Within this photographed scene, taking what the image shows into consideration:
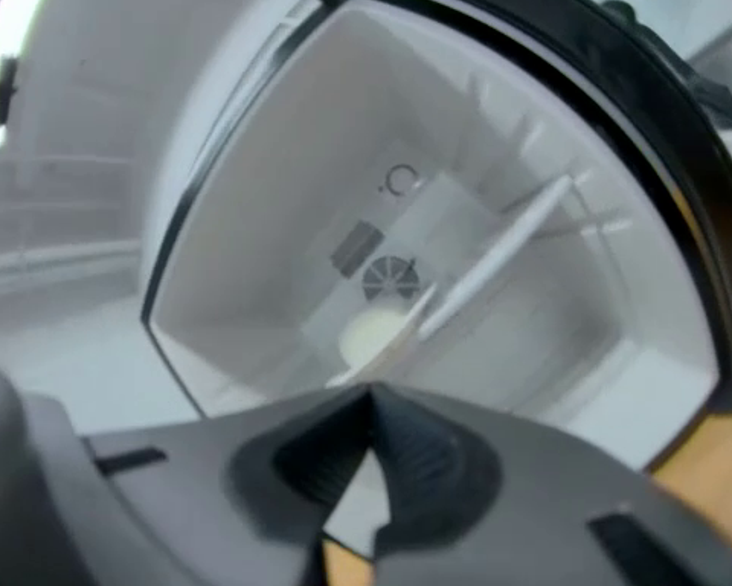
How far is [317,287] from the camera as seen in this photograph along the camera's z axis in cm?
36.0

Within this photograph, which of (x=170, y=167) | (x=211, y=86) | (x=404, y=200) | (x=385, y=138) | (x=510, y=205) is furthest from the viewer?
(x=170, y=167)

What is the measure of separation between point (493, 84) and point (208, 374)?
13.57 inches

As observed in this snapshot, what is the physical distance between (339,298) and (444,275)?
0.159 m

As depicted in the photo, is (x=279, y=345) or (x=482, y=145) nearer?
(x=482, y=145)

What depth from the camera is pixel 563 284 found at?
0.812 feet

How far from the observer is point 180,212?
0.524 ft

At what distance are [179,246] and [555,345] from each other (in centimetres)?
45.6

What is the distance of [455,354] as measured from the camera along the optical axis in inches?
12.46

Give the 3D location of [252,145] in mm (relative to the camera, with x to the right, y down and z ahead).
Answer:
(-88, -112, 146)

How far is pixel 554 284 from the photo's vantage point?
256mm

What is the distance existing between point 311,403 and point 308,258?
0.959 feet

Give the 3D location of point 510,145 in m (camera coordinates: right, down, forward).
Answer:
(0.103, -0.103, 0.128)

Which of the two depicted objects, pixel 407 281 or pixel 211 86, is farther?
pixel 211 86

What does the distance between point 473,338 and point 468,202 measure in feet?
0.608

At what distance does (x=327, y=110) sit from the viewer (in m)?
0.162

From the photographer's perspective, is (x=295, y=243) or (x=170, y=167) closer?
(x=295, y=243)

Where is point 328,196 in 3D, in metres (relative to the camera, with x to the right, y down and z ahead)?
(-0.047, -0.121, 0.272)

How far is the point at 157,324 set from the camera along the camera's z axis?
8.08 inches

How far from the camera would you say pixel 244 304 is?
0.304m

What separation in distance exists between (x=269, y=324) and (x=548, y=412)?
39.6 centimetres

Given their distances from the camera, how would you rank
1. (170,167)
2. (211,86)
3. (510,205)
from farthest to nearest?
1. (170,167)
2. (211,86)
3. (510,205)

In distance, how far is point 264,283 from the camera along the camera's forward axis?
31.1 centimetres
